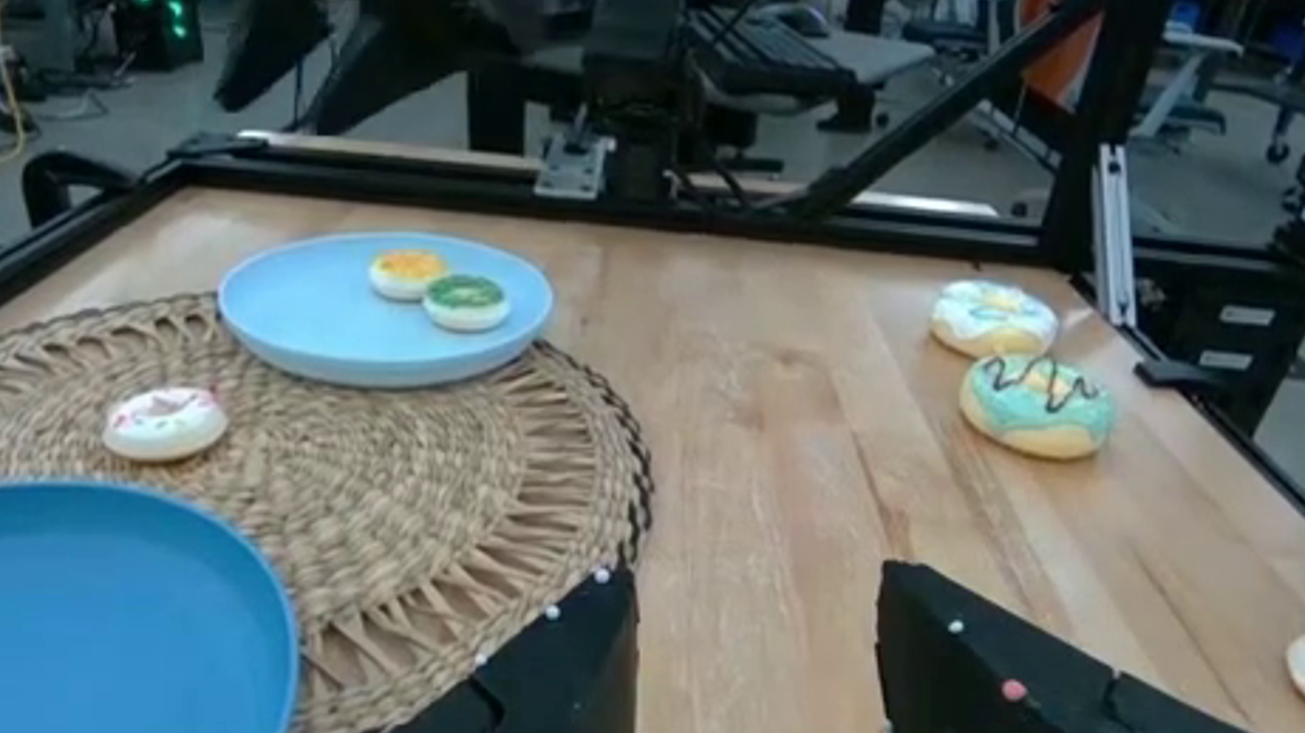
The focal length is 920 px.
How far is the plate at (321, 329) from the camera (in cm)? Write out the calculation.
Actual span: about 17.8 cm
Opposite edges: (222, 309), (550, 309)
Span in the image = 550 - 222 = 328 px
Depth = focal length * actual span / span in the image = 920 * 17.8 / 328 = 49.9 cm
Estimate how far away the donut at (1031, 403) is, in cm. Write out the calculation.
Actual span: about 7.7 cm
Opposite edges: (966, 375), (1104, 434)
Span in the image = sqrt((1104 - 966)^2 + (434 - 375)^2) = 150 px
Depth = focal length * actual span / span in the image = 920 * 7.7 / 150 = 47.2 cm
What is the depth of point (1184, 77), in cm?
337.3
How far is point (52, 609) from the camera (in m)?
0.299
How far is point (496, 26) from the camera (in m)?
0.393
